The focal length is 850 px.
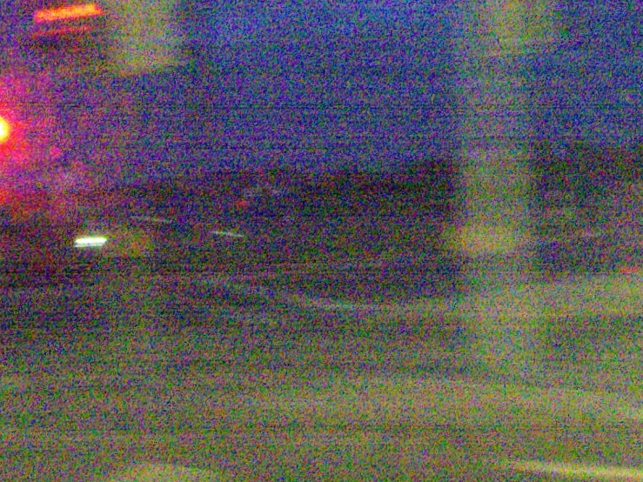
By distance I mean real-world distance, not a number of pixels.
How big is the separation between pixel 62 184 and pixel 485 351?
57.8ft

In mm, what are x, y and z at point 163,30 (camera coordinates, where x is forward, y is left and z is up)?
(6616, 1195, 1543)

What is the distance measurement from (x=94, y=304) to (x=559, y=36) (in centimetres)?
833

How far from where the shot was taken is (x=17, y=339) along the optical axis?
9515mm

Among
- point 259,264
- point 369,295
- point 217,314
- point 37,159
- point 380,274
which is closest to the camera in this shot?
point 217,314

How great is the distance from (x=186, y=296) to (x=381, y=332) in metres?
5.02

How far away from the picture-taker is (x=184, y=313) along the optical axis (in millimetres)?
10936

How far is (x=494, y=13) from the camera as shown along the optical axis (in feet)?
20.1

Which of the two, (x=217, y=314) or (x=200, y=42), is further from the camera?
(x=200, y=42)

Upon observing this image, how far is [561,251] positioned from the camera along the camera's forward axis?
18925mm

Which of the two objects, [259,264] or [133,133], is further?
[259,264]

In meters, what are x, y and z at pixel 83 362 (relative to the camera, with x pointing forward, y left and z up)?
(7.76, 2.05, -1.01)

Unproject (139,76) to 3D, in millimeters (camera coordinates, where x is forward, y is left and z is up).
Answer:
(6553, 1351, 1197)

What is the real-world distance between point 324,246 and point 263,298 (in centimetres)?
758

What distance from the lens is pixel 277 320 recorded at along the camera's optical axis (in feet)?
32.4

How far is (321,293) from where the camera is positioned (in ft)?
41.1

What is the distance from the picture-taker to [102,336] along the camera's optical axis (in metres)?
9.36

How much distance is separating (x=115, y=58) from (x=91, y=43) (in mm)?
213

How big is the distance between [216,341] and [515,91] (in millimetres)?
4028

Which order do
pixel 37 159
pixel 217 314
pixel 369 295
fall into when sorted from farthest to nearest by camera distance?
pixel 37 159 > pixel 369 295 > pixel 217 314

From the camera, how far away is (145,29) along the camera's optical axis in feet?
21.4

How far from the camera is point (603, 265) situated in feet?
50.0

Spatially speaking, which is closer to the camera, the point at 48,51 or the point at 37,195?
the point at 48,51
